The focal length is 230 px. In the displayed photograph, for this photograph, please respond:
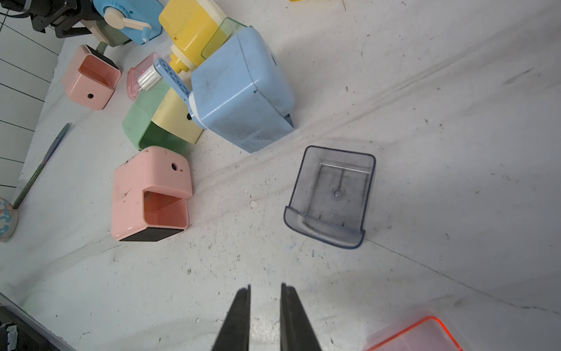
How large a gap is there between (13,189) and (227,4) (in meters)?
0.664

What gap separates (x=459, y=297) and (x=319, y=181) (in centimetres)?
11.0

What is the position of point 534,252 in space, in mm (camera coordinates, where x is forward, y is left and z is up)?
(139, -141, -40)

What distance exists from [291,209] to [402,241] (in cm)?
7.9

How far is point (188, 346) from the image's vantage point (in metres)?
0.214

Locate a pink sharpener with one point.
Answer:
(150,195)

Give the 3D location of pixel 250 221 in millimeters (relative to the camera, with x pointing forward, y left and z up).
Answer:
(216, 30, -40)

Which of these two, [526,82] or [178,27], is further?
[178,27]

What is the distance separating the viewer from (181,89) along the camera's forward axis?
0.580 feet

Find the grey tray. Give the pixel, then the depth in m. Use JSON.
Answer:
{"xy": [331, 196], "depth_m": 0.190}

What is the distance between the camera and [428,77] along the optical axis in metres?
0.180

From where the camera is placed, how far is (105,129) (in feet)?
1.191

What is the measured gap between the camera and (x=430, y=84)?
0.583 feet

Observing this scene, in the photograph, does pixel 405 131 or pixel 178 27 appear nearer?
pixel 405 131

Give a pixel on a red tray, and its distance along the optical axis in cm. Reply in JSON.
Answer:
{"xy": [415, 350], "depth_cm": 15.0}

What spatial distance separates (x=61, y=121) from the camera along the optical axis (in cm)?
44.6

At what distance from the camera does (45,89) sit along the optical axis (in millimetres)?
565

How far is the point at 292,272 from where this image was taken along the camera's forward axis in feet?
0.624

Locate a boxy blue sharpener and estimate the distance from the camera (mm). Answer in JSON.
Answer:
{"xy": [242, 94], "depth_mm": 153}

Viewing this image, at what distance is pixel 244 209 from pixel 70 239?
318 millimetres

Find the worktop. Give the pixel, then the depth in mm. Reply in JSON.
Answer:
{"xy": [443, 105], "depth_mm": 172}

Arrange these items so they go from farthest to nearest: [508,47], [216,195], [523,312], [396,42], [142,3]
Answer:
[142,3], [216,195], [396,42], [508,47], [523,312]
